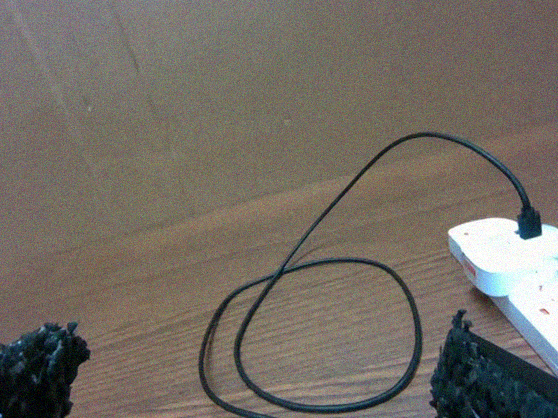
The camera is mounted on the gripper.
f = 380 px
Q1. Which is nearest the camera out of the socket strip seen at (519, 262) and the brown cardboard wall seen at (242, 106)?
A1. The socket strip, I think.

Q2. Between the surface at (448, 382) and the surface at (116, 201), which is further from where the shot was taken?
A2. The surface at (116, 201), I'd say.

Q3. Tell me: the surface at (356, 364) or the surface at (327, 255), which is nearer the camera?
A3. That would be the surface at (356, 364).

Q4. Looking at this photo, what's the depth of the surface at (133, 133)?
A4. 59.4 cm or so.

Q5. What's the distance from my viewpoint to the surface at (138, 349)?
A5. Around 38.5 cm.

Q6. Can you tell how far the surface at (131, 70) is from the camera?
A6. The camera is 55.3 cm from the surface at (131, 70).

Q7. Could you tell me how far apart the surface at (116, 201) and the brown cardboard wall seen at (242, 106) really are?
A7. Somewhere around 27.6 cm.

